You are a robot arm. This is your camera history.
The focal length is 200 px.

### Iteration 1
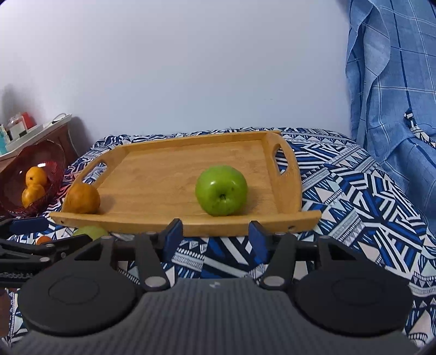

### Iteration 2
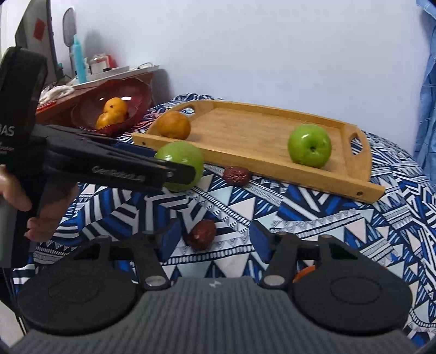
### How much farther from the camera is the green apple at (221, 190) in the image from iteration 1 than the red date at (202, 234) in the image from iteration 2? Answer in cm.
3.5 cm

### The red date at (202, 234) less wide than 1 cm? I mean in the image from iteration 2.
No

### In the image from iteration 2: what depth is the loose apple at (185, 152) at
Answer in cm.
21.3 cm

